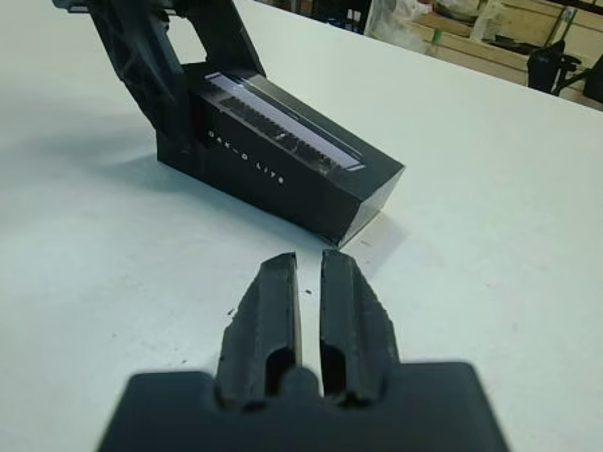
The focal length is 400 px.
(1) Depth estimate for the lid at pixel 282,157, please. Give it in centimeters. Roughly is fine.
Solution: 17 centimeters.
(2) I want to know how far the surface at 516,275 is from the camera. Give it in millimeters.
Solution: 183 millimeters.
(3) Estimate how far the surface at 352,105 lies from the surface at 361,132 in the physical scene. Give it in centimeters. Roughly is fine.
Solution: 7 centimeters.
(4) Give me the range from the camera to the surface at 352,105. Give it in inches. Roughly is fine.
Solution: 15 inches.
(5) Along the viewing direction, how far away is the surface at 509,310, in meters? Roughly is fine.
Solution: 0.16 meters.
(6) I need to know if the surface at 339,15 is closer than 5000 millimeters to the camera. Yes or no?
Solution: Yes.
